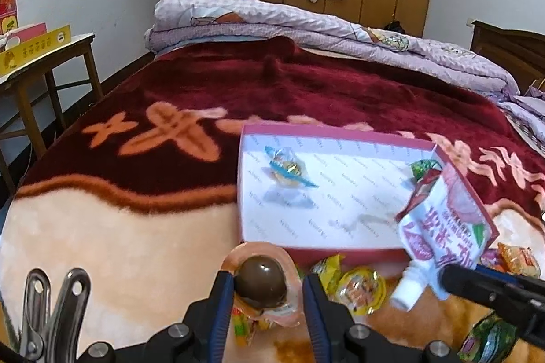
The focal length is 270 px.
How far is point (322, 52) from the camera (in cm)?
89.9
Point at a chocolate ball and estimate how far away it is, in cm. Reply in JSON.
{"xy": [260, 282], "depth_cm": 11.8}
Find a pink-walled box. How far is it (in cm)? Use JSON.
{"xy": [360, 173], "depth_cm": 30.6}
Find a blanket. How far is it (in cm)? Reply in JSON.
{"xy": [130, 198], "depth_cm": 25.2}
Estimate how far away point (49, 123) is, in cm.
112.9
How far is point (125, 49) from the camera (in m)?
1.891
